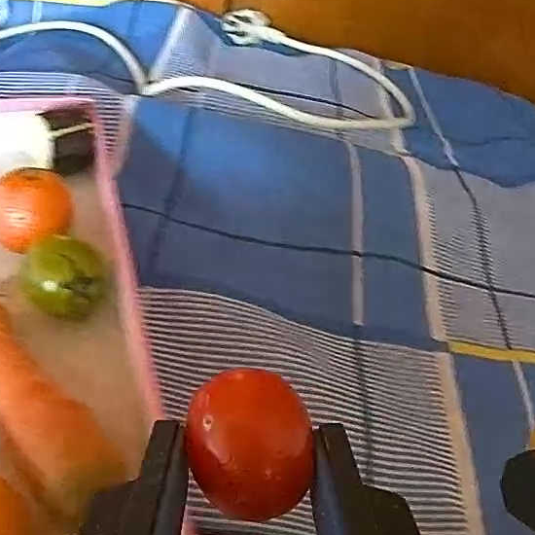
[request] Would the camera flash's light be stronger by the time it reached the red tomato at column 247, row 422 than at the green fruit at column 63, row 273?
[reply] Yes
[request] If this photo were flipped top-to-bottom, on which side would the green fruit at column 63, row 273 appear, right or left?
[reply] Left
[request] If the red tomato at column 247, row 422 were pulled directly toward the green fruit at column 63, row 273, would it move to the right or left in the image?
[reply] Left
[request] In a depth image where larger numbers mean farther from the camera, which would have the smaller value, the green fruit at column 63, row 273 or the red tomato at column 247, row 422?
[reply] The red tomato
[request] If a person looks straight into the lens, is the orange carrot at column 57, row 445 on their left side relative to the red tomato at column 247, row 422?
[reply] No
